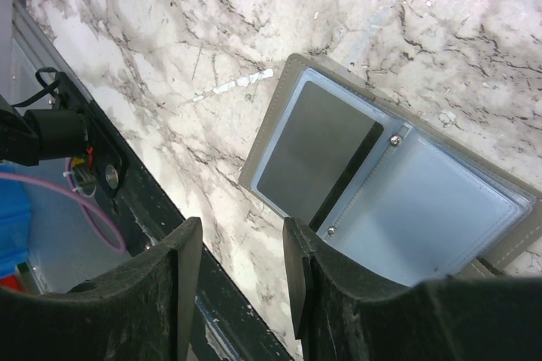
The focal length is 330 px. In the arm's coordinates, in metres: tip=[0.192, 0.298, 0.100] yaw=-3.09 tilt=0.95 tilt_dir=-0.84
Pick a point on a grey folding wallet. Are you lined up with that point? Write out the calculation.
Grey folding wallet: pixel (352, 168)
Spot straight below the gripper: (324, 194)
Gap right in the picture ≈ 0.018 m
Gap up in the picture ≈ 0.018 m
Picture right, in the arm's axes = (cos(yaw), sin(yaw)) = (cos(-3.09), sin(-3.09)) = (-0.999, -0.052)
Picture up, in the arm's axes = (-sin(yaw), cos(yaw)) = (0.052, -0.999)
Move = gap right * picture right + gap up * picture up = 0.018 * (-0.999, -0.052) + 0.018 * (0.052, -0.999) = (-0.017, -0.019) m
Goal = tip + move = (0.192, 0.298) + (-0.017, -0.019) = (0.175, 0.279) m
Length of the move = sqrt((-0.017)^2 + (-0.019)^2) = 0.025 m
Lined up (within 0.02 m)? 0.025 >= 0.02, so no
